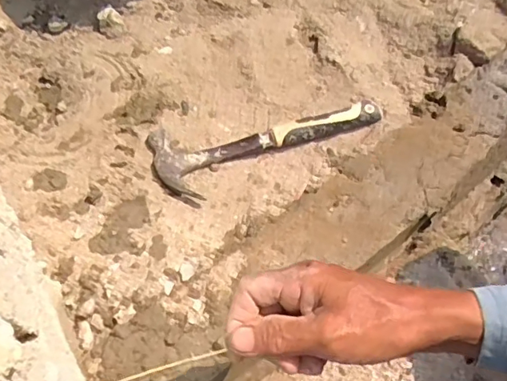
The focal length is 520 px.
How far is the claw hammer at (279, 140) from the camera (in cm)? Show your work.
Edge pixels: (148, 149), (382, 118)
Physical span across the view ≈ 29.3 cm
Span in the image = √((382 − 148)² + (149 − 118)²) = 236 px
Depth = focal length × physical span ÷ span in the image = 520 × 29.3 ÷ 236 = 64.6 cm
